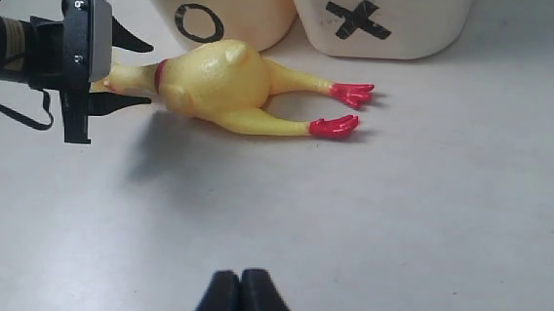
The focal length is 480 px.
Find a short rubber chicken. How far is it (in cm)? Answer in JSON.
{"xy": [220, 82], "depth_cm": 45.8}
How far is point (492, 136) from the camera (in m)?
0.39
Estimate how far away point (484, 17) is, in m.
0.47
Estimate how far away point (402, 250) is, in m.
0.36
